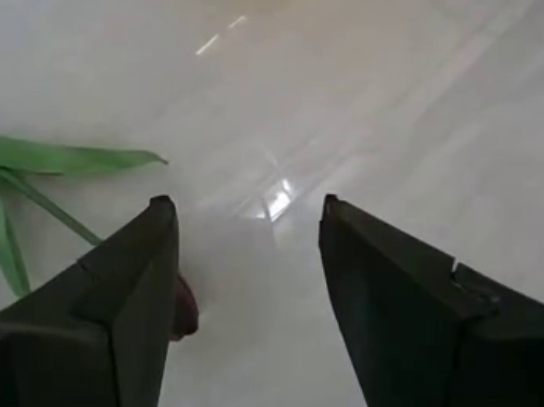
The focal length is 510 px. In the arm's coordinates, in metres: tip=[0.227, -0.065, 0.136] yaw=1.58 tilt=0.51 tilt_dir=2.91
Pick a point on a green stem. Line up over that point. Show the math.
Green stem: at (3, 173)
Spot straight below the gripper: (190, 211)
Offset right in the image ≈ -0.090 m
Offset up in the image ≈ 0.019 m
Image right, in the arm's axes = (cos(yaw), sin(yaw)) = (cos(1.58), sin(1.58)) = (-0.009, 1.000)
Image up, in the arm's axes = (-sin(yaw), cos(yaw)) = (-1.000, -0.009)
Move = offset right × image right + offset up × image up = -0.090 × (-0.009, 1.000) + 0.019 × (-1.000, -0.009) = (-0.018, -0.090) m
Target = tip + move = (0.227, -0.065) + (-0.018, -0.090) = (0.209, -0.155) m
Length of the move = √((-0.018)² + (-0.090)²) = 0.092 m
Lined up to begin with (within 0.02 m)? 0.092 ≥ 0.02, so no
